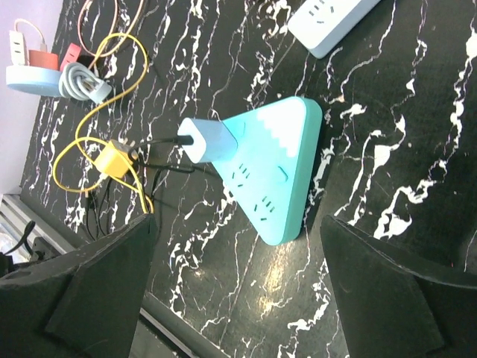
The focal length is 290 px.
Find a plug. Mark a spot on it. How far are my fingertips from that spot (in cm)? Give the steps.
Where the fingertips would meet: pixel (237, 220), depth ≈ 14.9 cm
Plug: pixel (17, 39), depth ≈ 45.4 cm
Ahead = object depth − fingertip depth = 45.4 − 14.9 = 30.5 cm
Right of the fingertips ≈ -35.0 cm
Down from the fingertips ≈ -24.4 cm
Total distance = √(ahead² + right² + down²) = √(30.5² + (-35.0)² + (-24.4)²) = 52.4 cm
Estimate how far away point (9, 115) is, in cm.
63.0
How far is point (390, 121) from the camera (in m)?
0.253
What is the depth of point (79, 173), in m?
0.513
